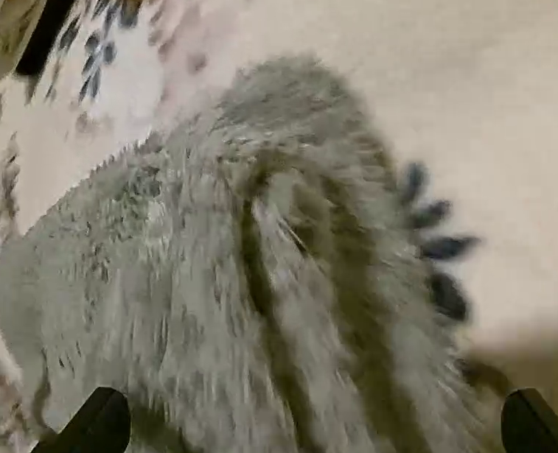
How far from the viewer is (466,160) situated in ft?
0.54

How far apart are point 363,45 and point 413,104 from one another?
0.113ft

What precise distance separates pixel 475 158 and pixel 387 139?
39 millimetres

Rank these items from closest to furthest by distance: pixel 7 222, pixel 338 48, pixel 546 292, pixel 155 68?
1. pixel 546 292
2. pixel 338 48
3. pixel 155 68
4. pixel 7 222

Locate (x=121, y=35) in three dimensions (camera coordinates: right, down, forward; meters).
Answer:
(-0.124, -0.150, 0.318)

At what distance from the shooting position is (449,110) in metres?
0.17

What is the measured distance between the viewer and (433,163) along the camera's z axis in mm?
173

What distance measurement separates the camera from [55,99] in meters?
0.44

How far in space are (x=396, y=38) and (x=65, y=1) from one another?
17.60 inches

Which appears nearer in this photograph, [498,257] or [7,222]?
[498,257]

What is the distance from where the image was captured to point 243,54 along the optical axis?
0.22 metres

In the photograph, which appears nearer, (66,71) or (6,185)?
(66,71)

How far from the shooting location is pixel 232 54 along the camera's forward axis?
22.6 cm

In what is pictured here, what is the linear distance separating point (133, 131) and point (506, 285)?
25.5cm

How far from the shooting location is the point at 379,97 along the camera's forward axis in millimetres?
182

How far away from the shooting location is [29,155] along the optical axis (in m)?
0.52

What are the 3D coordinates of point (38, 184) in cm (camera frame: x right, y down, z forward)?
(-28.1, -5.3, 47.6)

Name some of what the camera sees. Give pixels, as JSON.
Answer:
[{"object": "pants", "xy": [244, 352]}]
